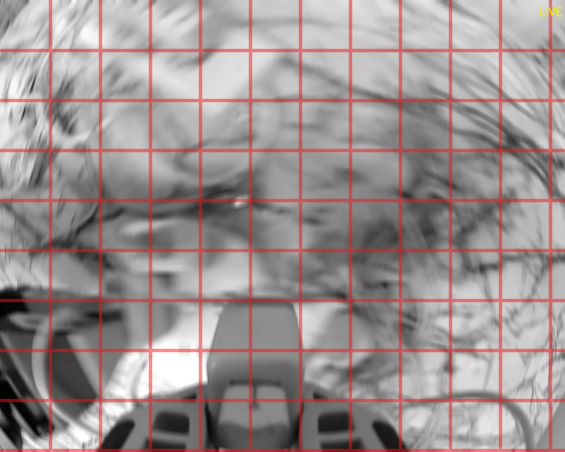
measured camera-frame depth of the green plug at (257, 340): 74 millimetres
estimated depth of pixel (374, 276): 205 millimetres
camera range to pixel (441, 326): 196 millimetres
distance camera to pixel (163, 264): 139 millimetres
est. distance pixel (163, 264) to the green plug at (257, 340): 80 millimetres
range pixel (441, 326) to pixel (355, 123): 182 millimetres
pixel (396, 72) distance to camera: 218 millimetres
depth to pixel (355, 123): 216 millimetres
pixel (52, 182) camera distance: 232 millimetres
